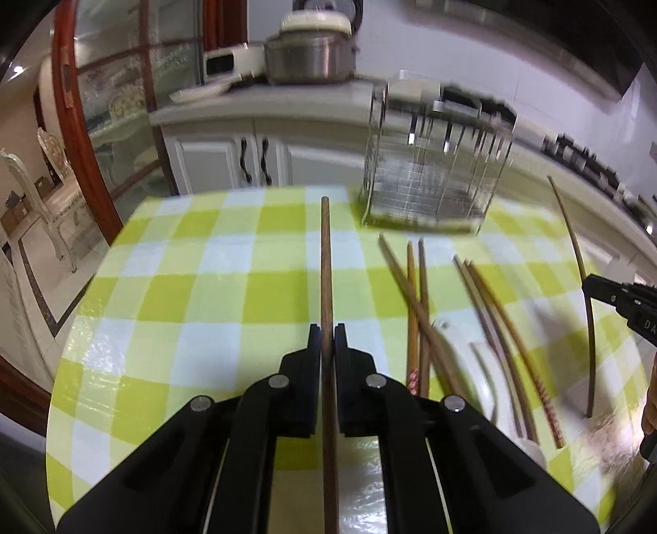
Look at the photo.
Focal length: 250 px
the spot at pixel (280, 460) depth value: 13 centimeters
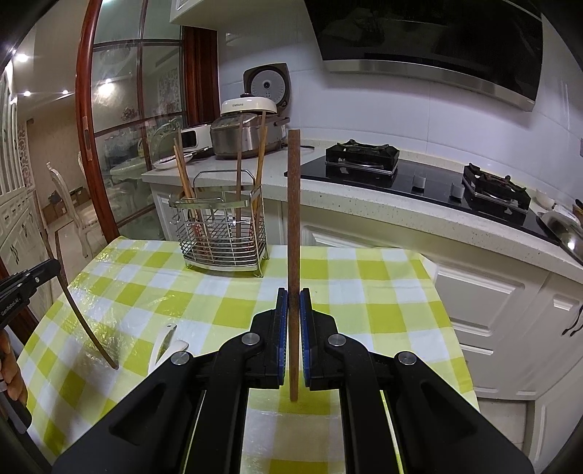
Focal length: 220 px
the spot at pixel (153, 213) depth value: 113 centimeters
